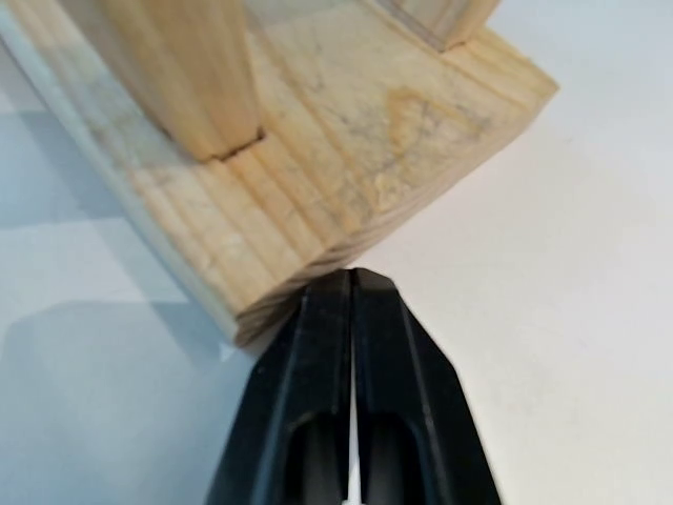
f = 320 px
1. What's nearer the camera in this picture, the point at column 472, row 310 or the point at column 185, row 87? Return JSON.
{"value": "point at column 185, row 87"}
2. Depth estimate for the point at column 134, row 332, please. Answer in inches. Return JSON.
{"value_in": 3.2}
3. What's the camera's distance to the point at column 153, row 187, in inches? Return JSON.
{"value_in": 2.9}
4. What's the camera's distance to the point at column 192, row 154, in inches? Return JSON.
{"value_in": 3.0}
